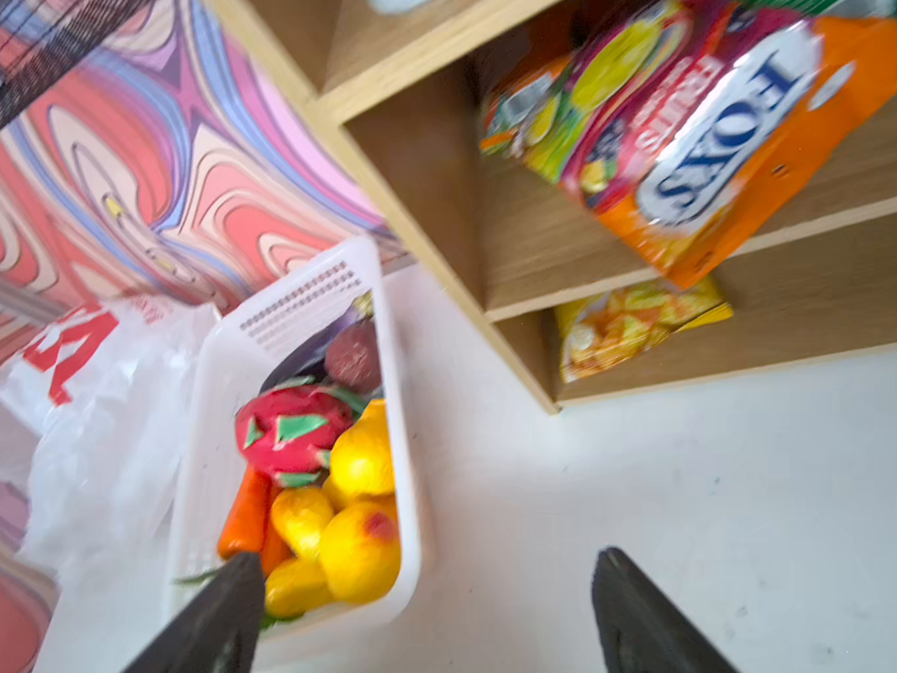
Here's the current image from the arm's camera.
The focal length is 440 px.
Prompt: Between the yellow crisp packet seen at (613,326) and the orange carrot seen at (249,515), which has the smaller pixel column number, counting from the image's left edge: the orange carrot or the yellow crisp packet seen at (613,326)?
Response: the orange carrot

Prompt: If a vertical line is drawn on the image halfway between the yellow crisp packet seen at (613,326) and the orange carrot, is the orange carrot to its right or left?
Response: left

